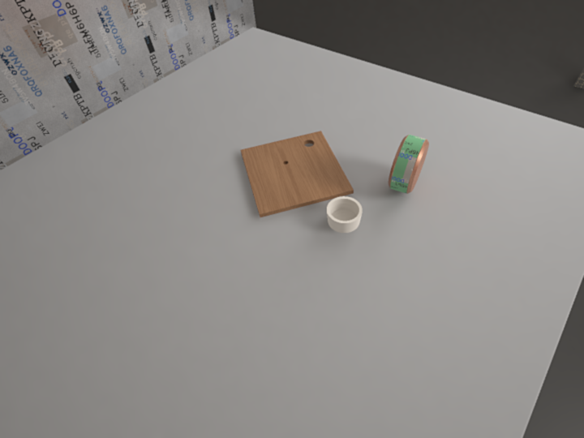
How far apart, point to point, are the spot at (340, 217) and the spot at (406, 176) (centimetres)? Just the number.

11.2

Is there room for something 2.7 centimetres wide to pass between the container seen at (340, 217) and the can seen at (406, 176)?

yes

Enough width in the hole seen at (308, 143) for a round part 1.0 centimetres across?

yes

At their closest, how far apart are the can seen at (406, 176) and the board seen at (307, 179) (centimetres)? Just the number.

5.3

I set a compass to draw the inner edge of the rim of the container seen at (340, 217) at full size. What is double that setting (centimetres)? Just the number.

4.3

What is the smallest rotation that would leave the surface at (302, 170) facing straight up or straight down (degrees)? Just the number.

0

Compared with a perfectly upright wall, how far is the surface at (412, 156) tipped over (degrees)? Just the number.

59

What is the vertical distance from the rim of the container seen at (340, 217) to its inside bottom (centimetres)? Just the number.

2.1

